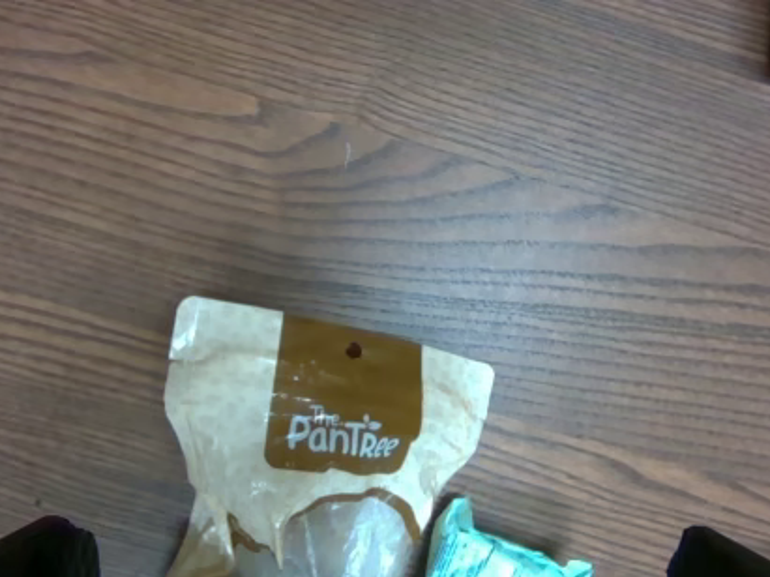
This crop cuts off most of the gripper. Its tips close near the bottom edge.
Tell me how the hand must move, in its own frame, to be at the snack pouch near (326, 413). left 2.0cm / down 6.6cm / forward 14.2cm
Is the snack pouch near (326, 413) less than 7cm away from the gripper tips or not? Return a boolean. false
